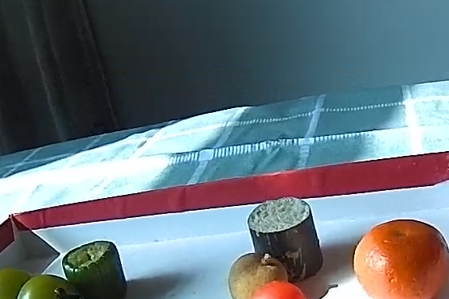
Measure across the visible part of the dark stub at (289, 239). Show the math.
Actual size ≈ 3.3 cm
Edge pixels: (253, 248), (317, 233)
Size in pixels = √((317 − 253)² + (248 − 233)²) = 66 px
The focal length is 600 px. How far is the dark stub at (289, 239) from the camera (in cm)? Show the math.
Distance from the camera = focal length × actual size ÷ size in pixels = 600 × 3.3 ÷ 66 = 30.0 cm
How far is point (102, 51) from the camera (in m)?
1.342
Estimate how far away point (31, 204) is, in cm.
50.6
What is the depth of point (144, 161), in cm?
55.1
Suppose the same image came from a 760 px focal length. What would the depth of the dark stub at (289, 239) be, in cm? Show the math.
Distance from the camera = focal length × actual size ÷ size in pixels = 760 × 3.3 ÷ 66 = 38.0 cm
